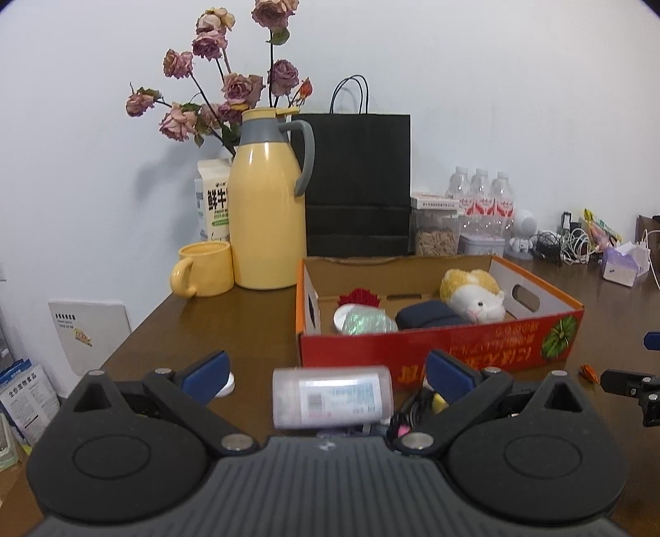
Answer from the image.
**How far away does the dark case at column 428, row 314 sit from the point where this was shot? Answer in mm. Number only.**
356

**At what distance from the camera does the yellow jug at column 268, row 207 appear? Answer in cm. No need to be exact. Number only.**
48

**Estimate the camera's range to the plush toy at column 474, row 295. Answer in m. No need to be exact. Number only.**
0.37

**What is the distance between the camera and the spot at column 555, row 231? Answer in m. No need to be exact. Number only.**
0.76

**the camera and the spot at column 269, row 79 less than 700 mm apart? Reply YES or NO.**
YES.

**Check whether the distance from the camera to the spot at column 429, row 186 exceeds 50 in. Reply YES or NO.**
NO.

